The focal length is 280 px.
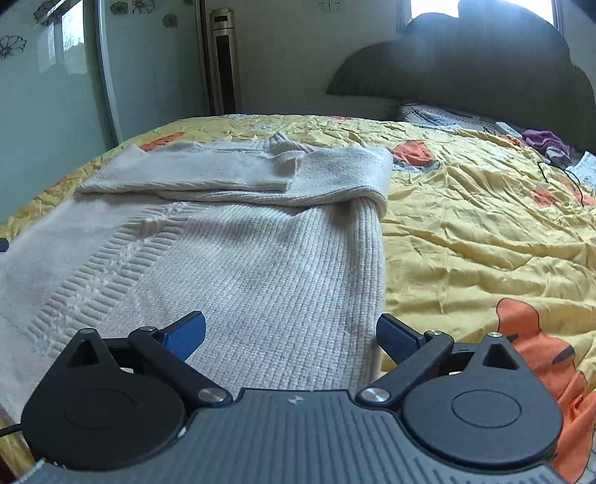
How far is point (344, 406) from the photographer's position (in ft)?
0.175

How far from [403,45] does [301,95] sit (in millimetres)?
634

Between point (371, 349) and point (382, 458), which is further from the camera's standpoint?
point (371, 349)

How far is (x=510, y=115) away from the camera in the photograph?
1.051 metres

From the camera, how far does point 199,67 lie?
131.5 cm

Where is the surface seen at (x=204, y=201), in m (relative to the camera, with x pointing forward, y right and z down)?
(0.305, -0.104, -0.056)

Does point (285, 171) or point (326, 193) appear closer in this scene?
point (326, 193)

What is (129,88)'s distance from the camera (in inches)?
34.99

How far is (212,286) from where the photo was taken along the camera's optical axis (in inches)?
7.83

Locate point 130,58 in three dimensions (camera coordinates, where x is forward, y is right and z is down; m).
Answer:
(0.831, -0.714, -0.835)

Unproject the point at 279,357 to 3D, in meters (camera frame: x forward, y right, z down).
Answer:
(0.149, -0.009, 0.061)

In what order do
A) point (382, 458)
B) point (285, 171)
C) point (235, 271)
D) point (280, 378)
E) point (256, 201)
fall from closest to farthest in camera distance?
point (382, 458), point (280, 378), point (235, 271), point (256, 201), point (285, 171)

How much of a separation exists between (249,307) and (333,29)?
1.527 m

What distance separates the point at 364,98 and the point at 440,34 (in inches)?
23.12

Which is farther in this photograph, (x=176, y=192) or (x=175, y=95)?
(x=175, y=95)

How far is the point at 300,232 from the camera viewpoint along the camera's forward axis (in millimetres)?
237

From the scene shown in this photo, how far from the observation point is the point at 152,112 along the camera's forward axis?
107.8 cm

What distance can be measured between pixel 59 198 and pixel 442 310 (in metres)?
0.609

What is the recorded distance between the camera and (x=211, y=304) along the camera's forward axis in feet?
0.604

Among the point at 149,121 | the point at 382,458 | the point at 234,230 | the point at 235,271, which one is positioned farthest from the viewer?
the point at 149,121

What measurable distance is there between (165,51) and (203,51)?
0.348m

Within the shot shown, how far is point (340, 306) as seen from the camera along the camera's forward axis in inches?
6.94

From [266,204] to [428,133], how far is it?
1.793ft
